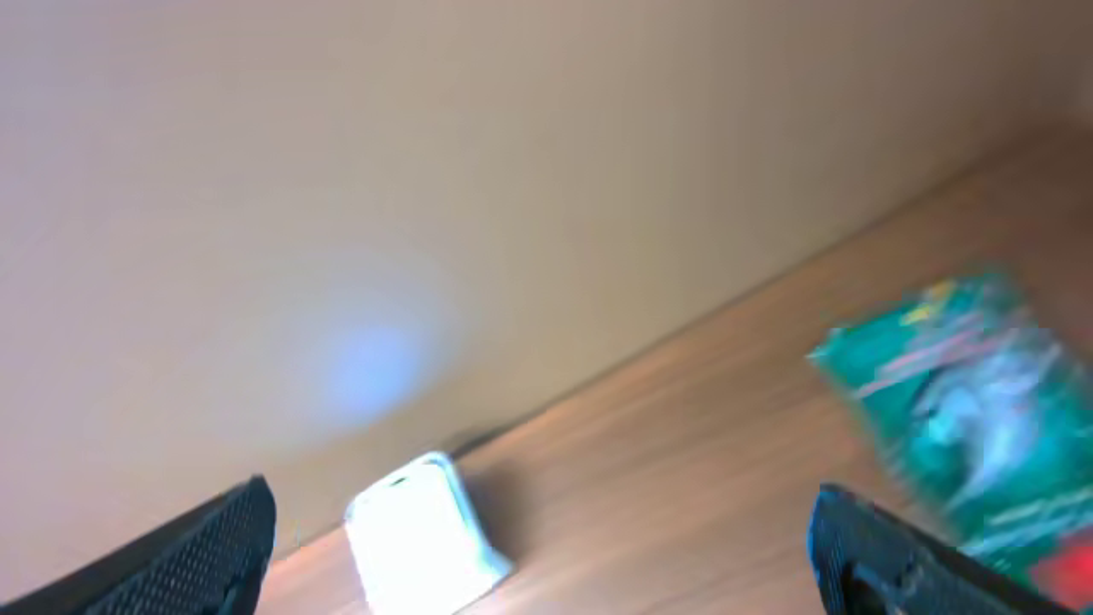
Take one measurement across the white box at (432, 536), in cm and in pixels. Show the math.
Real size ≈ 12.7 cm
Endpoints: (360, 579), (475, 512)
Size in the image = √((475 − 360)² + (579 − 512)²) = 133 px
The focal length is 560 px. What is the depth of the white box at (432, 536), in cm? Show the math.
Distance from the camera = focal length × real size / size in the image = 560 × 12.7 / 133 = 53.5 cm
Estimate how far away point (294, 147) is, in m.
0.35
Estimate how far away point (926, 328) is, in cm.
46.1
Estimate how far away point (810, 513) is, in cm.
44.1
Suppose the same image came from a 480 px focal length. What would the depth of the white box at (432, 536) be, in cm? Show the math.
Distance from the camera = focal length × real size / size in the image = 480 × 12.7 / 133 = 45.8 cm
